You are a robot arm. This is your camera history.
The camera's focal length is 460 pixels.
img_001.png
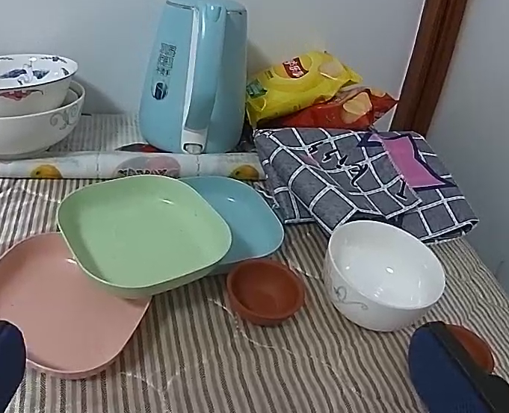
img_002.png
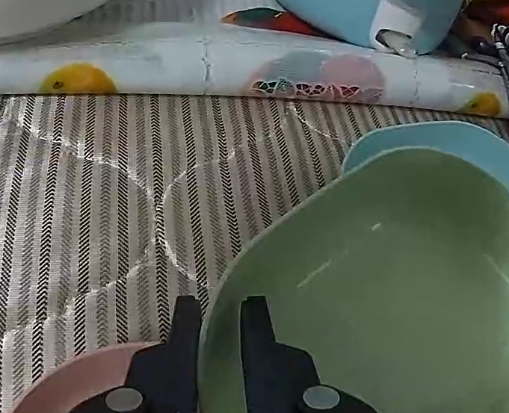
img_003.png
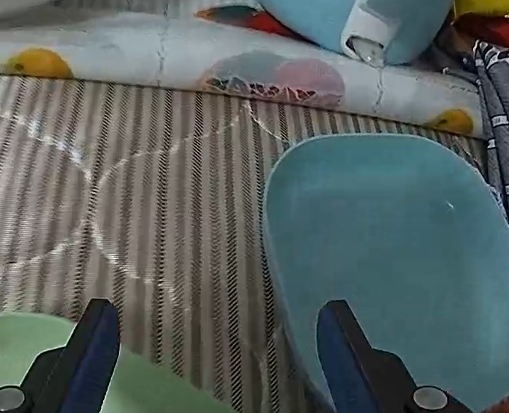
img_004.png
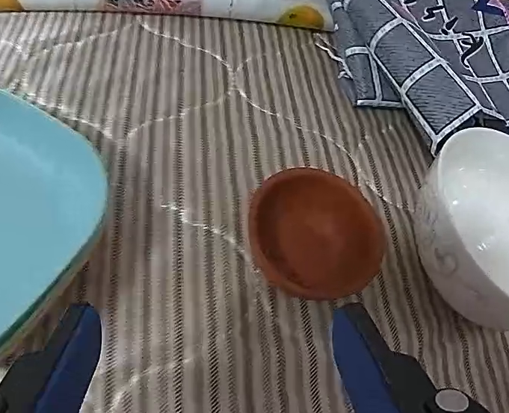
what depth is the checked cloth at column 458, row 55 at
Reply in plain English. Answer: Maybe 33.4 centimeters.
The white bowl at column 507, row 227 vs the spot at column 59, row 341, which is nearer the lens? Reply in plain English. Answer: The spot at column 59, row 341 is closest.
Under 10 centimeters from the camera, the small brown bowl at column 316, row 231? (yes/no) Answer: no
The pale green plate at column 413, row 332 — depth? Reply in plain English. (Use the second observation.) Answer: The depth is 15.2 centimeters.
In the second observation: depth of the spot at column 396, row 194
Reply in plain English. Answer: That's 16.2 centimeters.
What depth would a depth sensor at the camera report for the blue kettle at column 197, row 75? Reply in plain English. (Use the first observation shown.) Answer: I'd say 49.2 centimeters.
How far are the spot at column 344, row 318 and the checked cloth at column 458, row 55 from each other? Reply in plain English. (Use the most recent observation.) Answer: About 30.7 centimeters apart.
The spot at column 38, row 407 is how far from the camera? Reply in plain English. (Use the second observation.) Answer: Looks like 11.2 centimeters.
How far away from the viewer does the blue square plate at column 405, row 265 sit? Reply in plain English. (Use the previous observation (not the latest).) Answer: It's roughly 21.9 centimeters from the lens.
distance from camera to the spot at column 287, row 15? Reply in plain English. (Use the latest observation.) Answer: About 34.8 centimeters from the camera.
